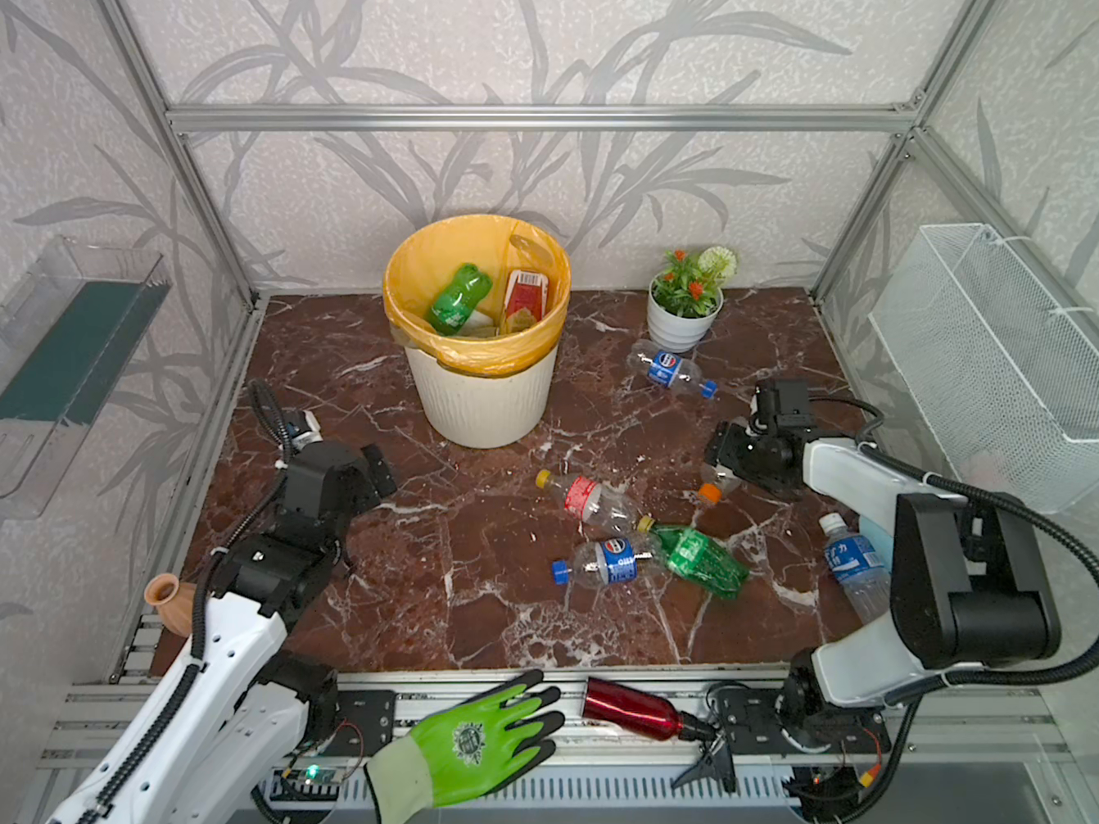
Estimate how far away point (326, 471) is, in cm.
57.9
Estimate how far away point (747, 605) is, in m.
0.849
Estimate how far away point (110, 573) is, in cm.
86.2
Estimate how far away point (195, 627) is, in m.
0.487
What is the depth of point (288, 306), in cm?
121.3
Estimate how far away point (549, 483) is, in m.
0.947
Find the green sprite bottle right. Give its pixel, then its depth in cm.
(700, 557), 85.9 cm
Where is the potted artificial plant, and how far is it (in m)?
(685, 298), 1.036 m
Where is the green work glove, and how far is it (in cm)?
(495, 731), 73.1 cm
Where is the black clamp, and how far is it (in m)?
(716, 761), 0.710 m
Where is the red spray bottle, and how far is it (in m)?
(610, 703), 0.730 m
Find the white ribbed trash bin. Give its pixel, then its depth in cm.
(466, 409), 90.4 cm
